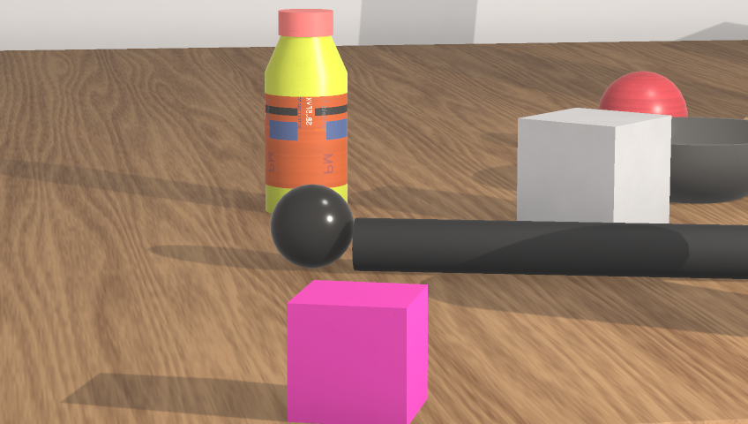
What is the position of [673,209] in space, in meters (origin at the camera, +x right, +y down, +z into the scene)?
(0.165, -0.001, 1.232)

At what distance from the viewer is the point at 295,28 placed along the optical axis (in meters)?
1.200

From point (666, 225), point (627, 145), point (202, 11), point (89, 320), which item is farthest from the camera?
point (202, 11)

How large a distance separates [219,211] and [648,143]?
0.786 ft

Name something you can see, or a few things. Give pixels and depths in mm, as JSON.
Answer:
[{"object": "block", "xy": [594, 167], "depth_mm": 1138}]

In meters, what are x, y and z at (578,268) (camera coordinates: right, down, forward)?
(0.094, 0.026, 1.033)

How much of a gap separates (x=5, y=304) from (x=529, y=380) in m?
0.260

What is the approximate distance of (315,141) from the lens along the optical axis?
120.2 centimetres

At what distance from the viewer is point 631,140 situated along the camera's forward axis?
1141mm

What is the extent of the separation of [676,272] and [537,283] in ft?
0.210

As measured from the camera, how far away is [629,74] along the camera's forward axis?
140.7cm

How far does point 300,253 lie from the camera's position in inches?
41.23

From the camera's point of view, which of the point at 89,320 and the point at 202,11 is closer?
the point at 89,320

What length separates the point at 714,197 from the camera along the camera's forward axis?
1.241m

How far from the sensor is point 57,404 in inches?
31.79

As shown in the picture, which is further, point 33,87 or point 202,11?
point 202,11

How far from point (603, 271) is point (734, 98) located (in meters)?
0.758

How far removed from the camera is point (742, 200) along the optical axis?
1262mm
